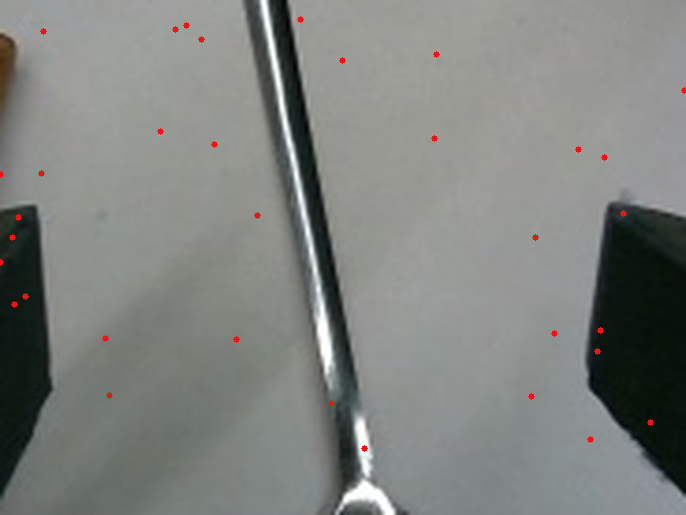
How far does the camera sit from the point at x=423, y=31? approx. 6.7 inches
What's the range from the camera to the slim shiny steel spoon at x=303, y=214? approx. 6.0 inches
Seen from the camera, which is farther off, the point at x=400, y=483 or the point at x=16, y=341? the point at x=400, y=483
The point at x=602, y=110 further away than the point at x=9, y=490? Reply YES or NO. YES
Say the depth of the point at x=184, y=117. approx. 5.9 inches
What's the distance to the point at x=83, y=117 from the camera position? approx. 5.7 inches
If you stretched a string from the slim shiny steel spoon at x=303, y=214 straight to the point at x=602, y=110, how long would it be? approx. 2.8 inches
